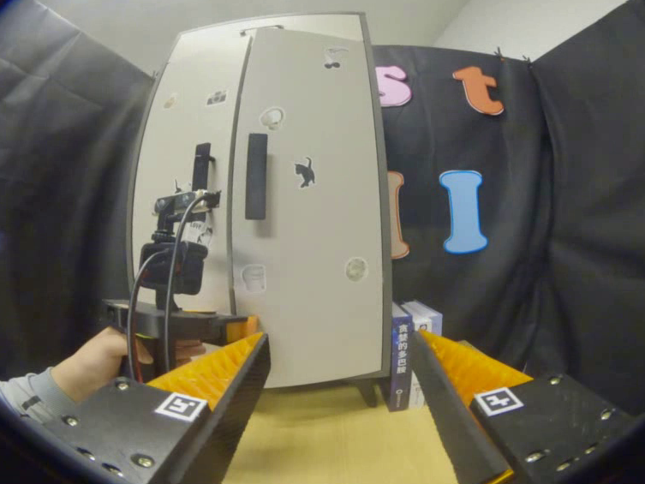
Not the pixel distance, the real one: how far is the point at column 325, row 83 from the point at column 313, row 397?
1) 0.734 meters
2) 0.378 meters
1

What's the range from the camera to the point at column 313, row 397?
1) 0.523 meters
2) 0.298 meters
1

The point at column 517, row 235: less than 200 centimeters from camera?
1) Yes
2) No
1

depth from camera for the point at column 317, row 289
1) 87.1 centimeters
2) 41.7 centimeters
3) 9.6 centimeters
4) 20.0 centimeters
2

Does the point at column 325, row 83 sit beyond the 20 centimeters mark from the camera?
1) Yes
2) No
1

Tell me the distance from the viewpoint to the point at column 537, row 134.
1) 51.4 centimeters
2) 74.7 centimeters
2

